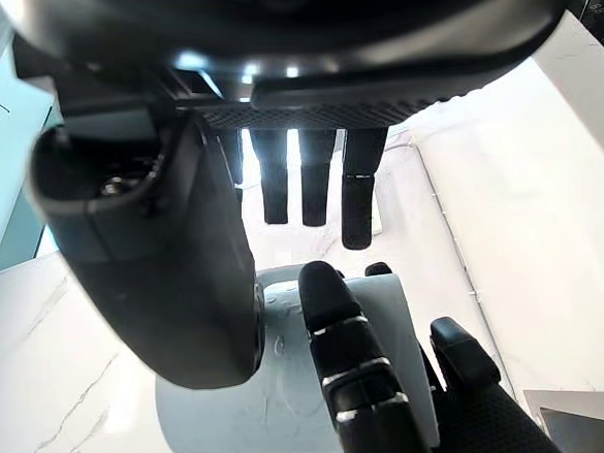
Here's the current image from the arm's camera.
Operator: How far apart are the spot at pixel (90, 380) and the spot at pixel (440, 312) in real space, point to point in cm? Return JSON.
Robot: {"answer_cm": 90.4}
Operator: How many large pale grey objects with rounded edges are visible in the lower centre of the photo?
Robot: There is one large pale grey object in the lower centre of the photo.
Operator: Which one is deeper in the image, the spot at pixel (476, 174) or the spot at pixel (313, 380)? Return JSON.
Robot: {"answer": "spot at pixel (476, 174)"}
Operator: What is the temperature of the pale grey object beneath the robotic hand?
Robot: The temperature of the pale grey object cannot be determined from the photo.
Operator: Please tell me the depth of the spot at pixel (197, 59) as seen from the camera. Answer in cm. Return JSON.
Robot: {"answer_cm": 4.7}
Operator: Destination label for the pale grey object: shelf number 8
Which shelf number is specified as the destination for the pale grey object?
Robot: The specified destination is shelf number 8.
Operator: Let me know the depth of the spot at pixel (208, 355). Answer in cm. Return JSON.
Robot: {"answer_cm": 7.1}
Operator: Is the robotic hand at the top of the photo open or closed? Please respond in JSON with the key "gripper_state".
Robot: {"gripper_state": "open"}
